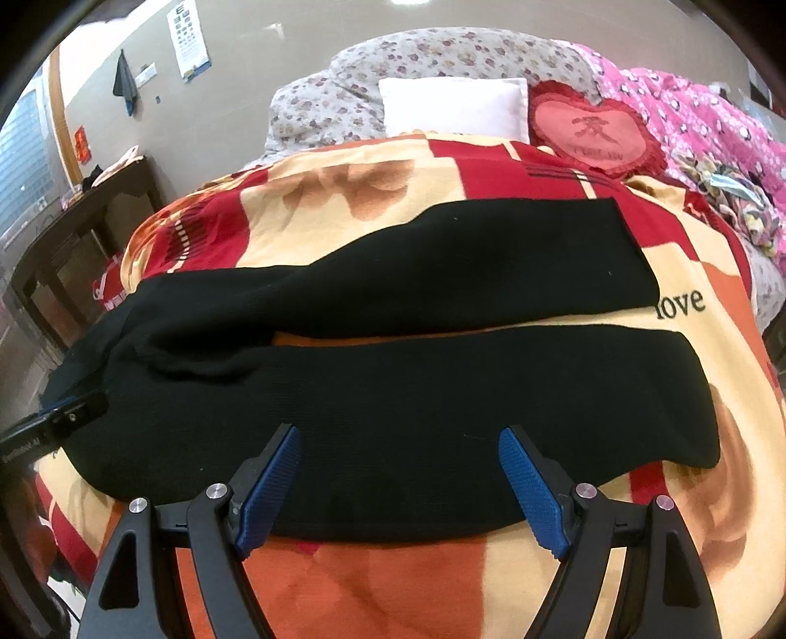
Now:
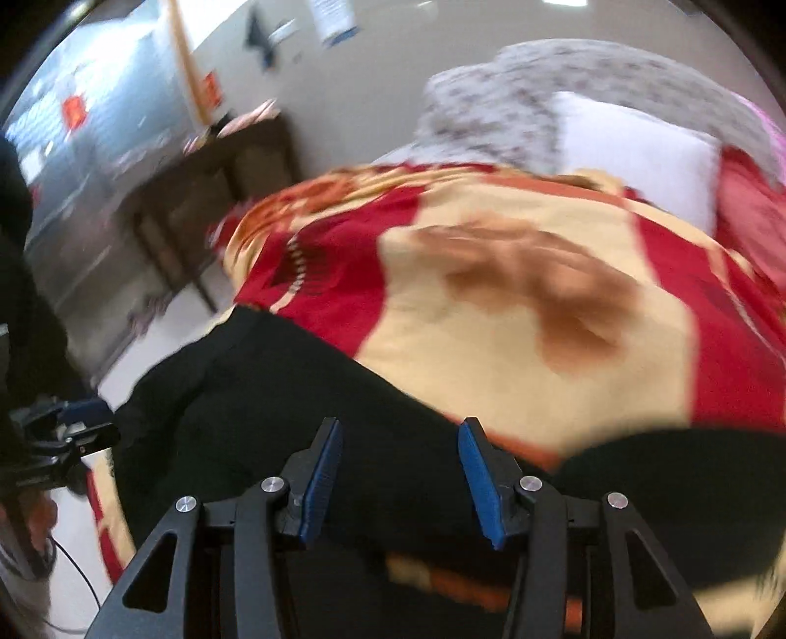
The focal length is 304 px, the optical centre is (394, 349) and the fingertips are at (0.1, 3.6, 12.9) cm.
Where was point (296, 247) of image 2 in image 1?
[181, 227]
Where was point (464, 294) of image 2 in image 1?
[298, 203]
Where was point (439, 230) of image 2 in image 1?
[280, 178]
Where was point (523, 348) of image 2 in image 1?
[338, 217]
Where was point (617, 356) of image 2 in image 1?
[401, 195]
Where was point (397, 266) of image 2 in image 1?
[253, 207]
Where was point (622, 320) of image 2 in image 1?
[402, 176]
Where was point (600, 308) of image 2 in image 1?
[384, 176]
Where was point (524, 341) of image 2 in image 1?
[339, 212]
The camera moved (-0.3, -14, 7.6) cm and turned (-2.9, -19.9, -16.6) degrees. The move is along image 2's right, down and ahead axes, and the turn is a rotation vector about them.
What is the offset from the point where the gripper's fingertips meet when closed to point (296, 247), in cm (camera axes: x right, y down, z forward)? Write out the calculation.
Same point in image 1: (181, 227)
Lens distortion: too large to triangulate
Depth by eye: about 31.9 cm
Right of the camera: about -11.1 cm
Down from the camera: about -11.6 cm
Offset = (right, down, depth) - fingertips = (-11.1, -11.6, 31.9) - (0.1, 3.6, 12.9) = (-11.2, -15.2, 19.0) cm
Would closing now pinch that exact spot? no
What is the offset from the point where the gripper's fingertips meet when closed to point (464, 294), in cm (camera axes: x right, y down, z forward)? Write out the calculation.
Same point in image 1: (298, 203)
Lens distortion: too large to triangulate
Depth by eye: about 21.6 cm
Right of the camera: about 5.1 cm
Down from the camera: about -4.0 cm
Offset = (right, down, depth) - fingertips = (5.1, -4.0, 21.6) - (0.1, 3.6, 12.9) = (5.0, -7.6, 8.7) cm
Would closing now pinch that exact spot? no
